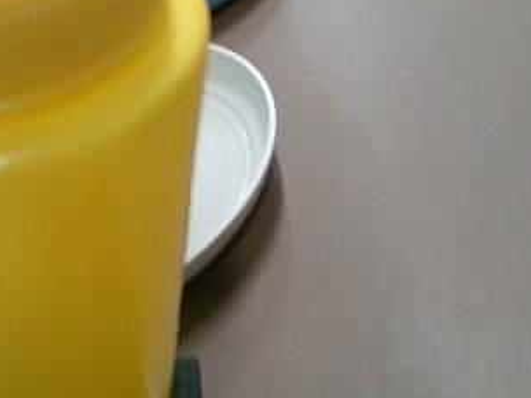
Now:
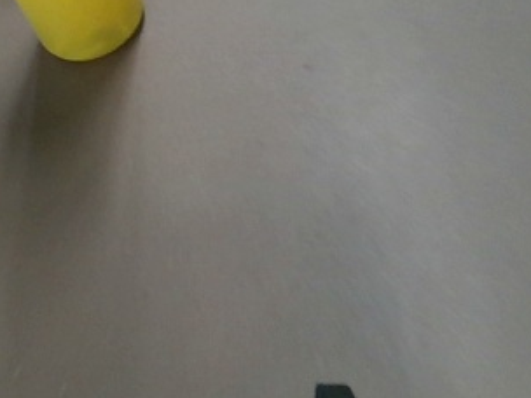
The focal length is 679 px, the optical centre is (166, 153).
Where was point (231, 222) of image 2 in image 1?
out of view
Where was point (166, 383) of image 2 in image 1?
out of view
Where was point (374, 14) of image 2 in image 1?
out of view
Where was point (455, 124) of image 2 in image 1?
out of view
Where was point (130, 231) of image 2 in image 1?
out of view
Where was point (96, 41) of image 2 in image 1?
out of view
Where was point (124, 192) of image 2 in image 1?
out of view
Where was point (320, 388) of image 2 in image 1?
on the gripper
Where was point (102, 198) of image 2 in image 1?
out of view
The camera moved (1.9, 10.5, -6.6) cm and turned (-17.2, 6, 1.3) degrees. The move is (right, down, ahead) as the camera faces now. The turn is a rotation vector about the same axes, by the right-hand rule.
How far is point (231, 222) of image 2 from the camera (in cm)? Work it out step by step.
Same point in image 1: out of view, so can't triangulate
Estimated depth ≈ 21.5 cm
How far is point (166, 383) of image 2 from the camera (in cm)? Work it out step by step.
Same point in image 1: out of view, so can't triangulate
Estimated depth ≈ 19.3 cm
